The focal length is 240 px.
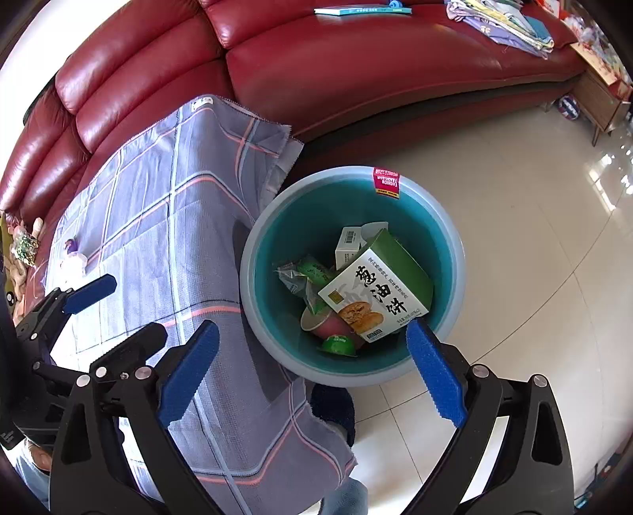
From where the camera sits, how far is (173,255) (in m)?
0.22

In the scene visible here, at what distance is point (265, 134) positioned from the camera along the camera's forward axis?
1.339 ft

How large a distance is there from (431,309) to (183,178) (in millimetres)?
329

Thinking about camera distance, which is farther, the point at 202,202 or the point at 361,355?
the point at 361,355

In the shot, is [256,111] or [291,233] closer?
[291,233]

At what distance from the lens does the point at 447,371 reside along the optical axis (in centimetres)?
6.7

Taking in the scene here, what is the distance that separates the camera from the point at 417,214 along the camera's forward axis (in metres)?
0.26

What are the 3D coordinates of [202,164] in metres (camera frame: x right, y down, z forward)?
(-0.133, -0.109, 0.258)

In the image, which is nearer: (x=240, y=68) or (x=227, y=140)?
(x=227, y=140)

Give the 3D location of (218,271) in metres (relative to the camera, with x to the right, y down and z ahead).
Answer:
(-0.089, 0.015, 0.217)

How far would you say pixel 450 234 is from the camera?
0.22 meters

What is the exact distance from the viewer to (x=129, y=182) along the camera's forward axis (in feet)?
1.00

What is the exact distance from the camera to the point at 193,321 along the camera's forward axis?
0.19 metres

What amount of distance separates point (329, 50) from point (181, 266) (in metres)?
0.54

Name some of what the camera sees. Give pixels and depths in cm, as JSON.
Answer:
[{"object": "teal bin", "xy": [447, 222], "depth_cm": 22.1}, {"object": "small white box", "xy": [348, 242], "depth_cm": 33.2}, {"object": "green lid", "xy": [338, 345], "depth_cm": 28.7}, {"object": "green snack box", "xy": [380, 293], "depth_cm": 24.9}, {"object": "pink cup", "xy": [325, 321], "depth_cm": 31.1}]

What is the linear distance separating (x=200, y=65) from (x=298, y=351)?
0.95 meters

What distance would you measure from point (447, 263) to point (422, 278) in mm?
38

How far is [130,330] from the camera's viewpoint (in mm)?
207
